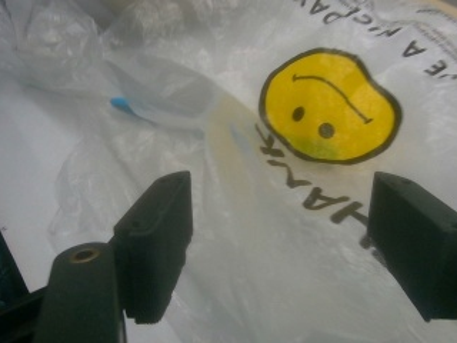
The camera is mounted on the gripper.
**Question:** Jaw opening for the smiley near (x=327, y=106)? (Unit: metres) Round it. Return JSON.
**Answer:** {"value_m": 0.08}

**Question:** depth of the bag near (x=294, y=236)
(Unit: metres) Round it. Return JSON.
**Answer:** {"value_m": 0.19}

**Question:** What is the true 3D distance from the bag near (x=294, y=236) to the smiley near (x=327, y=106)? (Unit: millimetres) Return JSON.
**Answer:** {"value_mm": 100}

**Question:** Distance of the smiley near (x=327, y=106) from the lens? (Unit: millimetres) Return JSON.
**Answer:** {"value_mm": 229}

